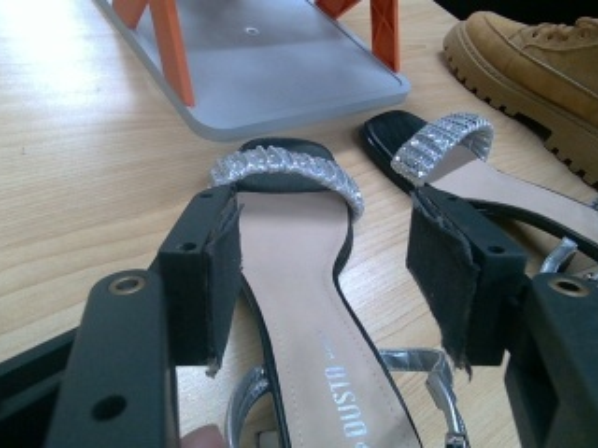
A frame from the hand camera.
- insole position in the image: (305, 308)
